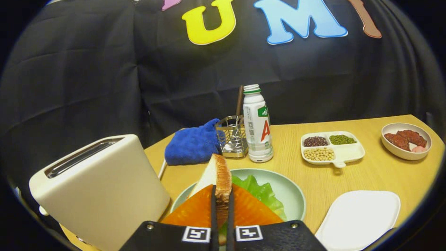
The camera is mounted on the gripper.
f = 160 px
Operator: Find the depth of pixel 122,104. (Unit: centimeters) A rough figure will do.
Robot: Approximately 86 cm.
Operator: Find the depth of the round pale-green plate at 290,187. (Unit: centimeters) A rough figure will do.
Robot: Approximately 22 cm.
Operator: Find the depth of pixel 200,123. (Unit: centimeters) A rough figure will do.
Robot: Approximately 85 cm.
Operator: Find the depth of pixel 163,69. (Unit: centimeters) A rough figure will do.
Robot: Approximately 83 cm.
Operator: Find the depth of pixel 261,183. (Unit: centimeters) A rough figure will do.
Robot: Approximately 26 cm.
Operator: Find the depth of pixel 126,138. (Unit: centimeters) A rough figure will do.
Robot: Approximately 19 cm.
